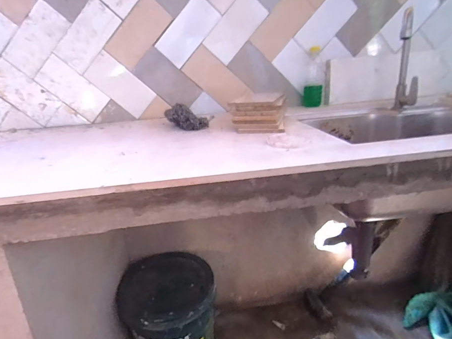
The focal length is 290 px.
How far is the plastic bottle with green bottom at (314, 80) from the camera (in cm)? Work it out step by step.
Edges: (317, 45), (311, 107)
Physical size ≈ 19.8 cm
Apparent size = √((317 - 311)² + (107 - 45)²) = 62 px
Depth = focal length · physical size / apparent size = 290 · 19.8 / 62 = 92.6 cm
